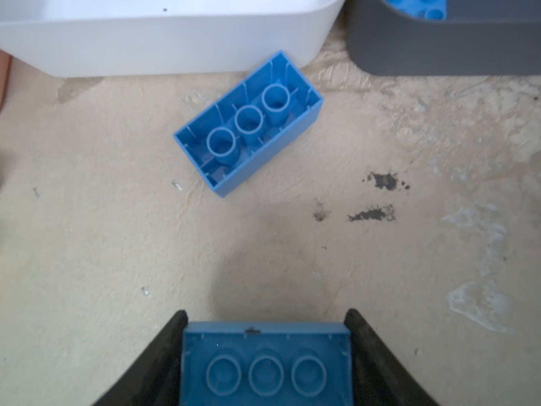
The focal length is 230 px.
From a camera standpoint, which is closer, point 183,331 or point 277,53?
point 183,331

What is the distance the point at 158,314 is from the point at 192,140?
0.082m

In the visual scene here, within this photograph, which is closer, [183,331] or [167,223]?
[183,331]

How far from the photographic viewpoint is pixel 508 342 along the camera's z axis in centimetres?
11.2

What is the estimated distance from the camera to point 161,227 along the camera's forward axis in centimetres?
12.0

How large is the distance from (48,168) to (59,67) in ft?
0.168

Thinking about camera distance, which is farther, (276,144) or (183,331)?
(276,144)

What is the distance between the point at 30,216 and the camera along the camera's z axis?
12.0 centimetres

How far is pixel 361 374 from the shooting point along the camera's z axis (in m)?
0.079

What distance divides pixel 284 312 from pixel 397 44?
0.128m

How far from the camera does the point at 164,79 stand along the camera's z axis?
5.18 inches

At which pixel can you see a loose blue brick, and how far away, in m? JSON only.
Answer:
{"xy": [248, 122], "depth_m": 0.112}

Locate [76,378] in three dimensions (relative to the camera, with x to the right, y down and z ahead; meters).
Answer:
(-0.094, 0.080, 0.109)

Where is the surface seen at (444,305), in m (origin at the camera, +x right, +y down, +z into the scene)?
(0.085, 0.047, 0.114)

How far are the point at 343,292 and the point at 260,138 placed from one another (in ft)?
0.271

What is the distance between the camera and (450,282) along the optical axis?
0.115 m

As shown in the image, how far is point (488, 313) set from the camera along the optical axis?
0.372ft

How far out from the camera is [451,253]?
0.385 feet
